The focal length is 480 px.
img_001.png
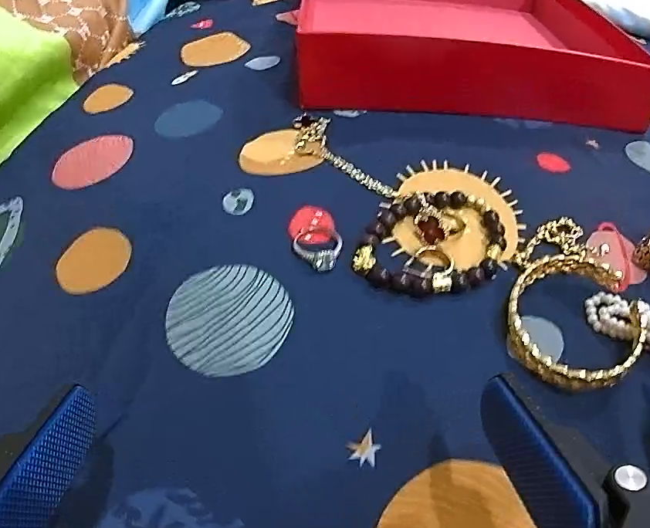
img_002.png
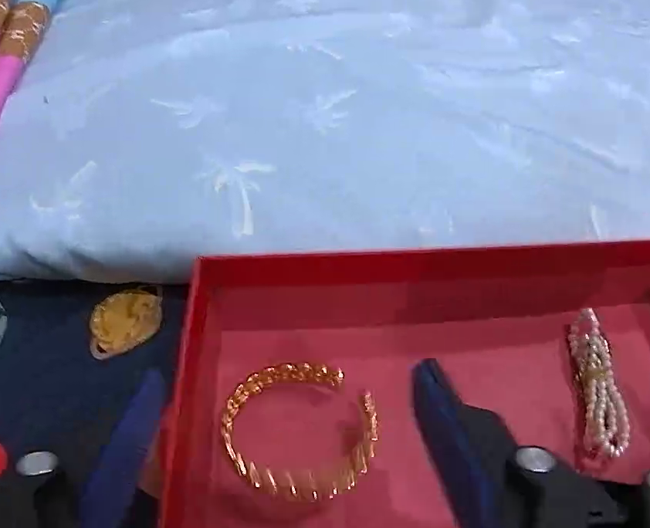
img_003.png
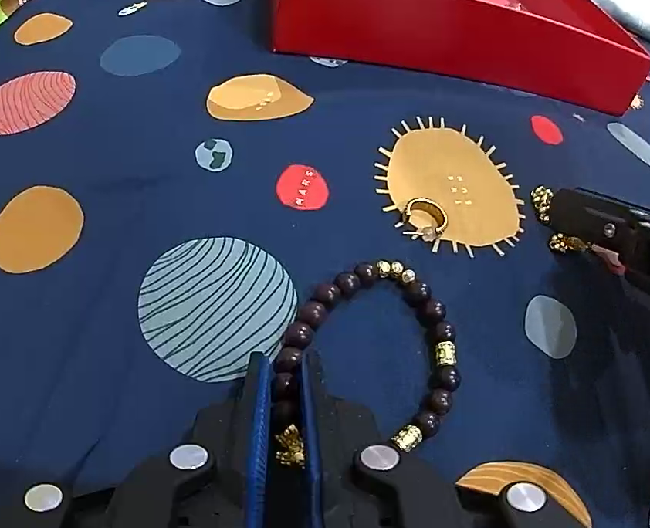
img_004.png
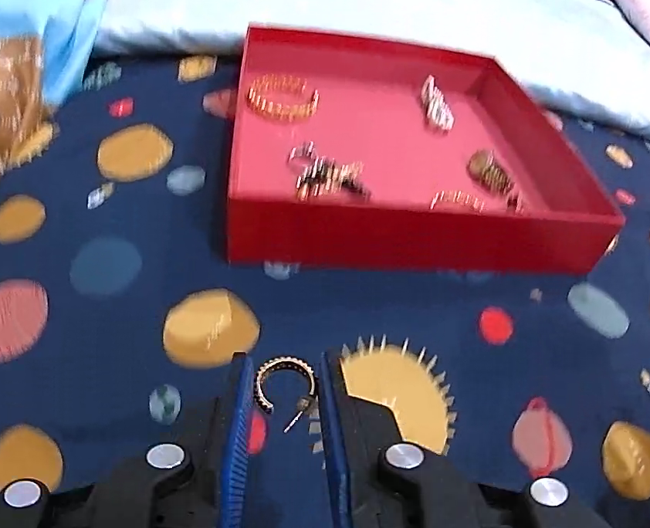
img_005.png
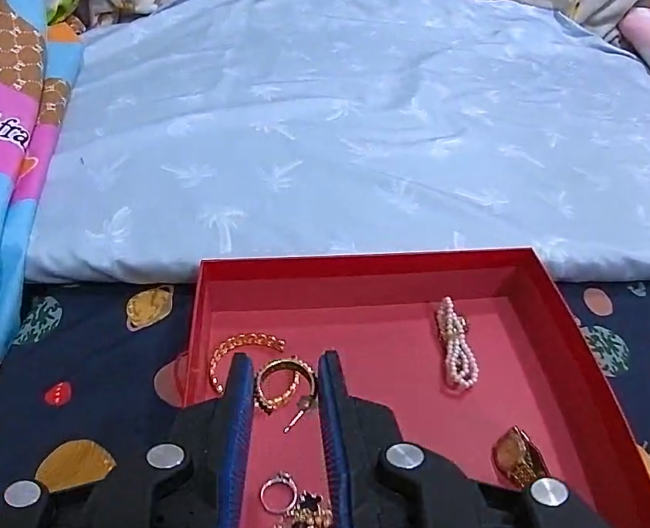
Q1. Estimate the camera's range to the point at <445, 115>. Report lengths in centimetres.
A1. roughly 52.6 centimeters

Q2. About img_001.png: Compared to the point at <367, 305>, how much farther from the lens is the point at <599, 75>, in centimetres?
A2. roughly 5.8 centimeters

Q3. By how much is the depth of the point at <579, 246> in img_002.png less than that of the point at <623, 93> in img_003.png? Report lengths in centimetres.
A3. 7.2 centimeters

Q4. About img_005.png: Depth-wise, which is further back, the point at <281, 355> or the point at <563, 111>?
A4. the point at <563, 111>

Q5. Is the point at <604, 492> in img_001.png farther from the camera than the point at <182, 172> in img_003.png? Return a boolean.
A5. false

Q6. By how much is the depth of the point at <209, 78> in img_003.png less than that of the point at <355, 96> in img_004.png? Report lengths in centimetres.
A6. 19.6 centimeters

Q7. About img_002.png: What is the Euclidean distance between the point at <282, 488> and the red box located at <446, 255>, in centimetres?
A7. roughly 10.8 centimeters

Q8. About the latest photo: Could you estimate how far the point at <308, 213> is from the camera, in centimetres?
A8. roughly 37.1 centimeters

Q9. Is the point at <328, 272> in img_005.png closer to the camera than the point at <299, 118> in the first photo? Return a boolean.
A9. false

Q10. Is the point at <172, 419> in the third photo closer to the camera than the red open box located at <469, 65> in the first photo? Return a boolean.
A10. true

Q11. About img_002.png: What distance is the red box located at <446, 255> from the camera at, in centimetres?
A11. roughly 18.0 centimeters

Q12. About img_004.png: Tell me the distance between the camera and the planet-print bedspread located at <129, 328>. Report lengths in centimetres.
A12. roughly 21.6 centimeters

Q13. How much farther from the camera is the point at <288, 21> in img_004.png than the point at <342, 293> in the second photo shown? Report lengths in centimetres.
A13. 23.4 centimeters

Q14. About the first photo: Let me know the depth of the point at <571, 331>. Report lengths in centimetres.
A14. roughly 17.0 centimeters

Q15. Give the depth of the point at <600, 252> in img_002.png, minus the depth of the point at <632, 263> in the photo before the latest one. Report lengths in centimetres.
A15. -12.9 centimeters

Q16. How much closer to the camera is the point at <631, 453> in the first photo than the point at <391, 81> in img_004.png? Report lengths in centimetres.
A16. 28.9 centimeters

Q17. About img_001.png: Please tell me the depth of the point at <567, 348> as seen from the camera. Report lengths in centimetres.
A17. roughly 16.4 centimeters

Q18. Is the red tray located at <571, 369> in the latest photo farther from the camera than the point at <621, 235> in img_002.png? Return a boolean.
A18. true

